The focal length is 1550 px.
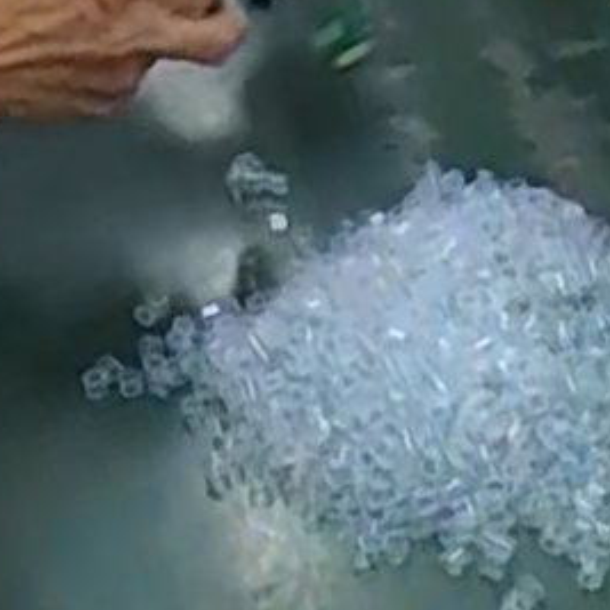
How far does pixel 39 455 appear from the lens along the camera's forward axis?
60.2cm

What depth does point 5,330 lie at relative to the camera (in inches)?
26.43

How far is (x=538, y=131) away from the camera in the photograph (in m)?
0.74

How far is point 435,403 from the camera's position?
1.874 feet

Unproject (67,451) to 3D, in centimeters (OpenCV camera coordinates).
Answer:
(-9.1, 5.5, 60.1)

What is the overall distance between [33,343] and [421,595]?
216mm

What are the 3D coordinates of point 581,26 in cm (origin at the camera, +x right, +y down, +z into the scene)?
(14.6, -14.7, 80.7)

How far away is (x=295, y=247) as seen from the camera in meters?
0.67

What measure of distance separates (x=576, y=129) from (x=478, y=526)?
10.40 inches

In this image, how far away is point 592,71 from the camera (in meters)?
0.78

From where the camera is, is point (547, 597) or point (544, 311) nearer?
point (547, 597)

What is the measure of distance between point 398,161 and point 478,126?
0.05 meters

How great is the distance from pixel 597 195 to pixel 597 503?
7.37 inches

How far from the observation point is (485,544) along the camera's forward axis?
0.54 m

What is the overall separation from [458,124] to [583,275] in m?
0.15

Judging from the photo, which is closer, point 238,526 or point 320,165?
point 238,526

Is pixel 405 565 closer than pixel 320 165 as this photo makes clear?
Yes

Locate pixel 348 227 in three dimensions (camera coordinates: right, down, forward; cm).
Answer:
(1.9, -3.3, 66.6)

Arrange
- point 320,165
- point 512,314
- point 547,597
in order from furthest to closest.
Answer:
point 320,165 > point 512,314 > point 547,597

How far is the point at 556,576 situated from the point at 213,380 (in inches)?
6.05

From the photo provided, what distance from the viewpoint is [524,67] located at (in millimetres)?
790

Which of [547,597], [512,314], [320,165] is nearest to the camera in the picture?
[547,597]

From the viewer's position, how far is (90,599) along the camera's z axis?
544mm
